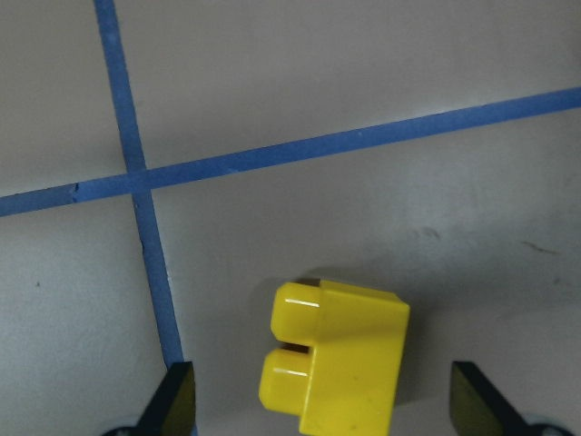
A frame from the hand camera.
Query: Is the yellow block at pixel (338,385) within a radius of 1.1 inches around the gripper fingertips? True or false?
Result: True
